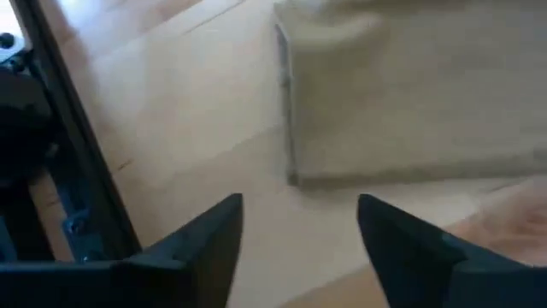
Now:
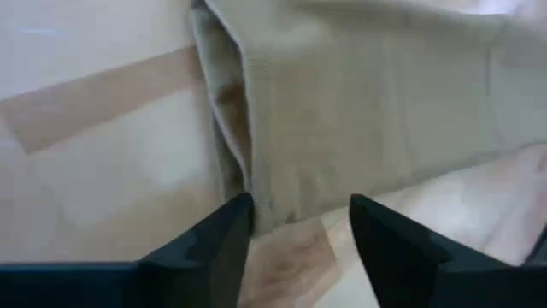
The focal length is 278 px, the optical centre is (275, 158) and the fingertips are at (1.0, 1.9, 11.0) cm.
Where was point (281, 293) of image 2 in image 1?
[536, 243]
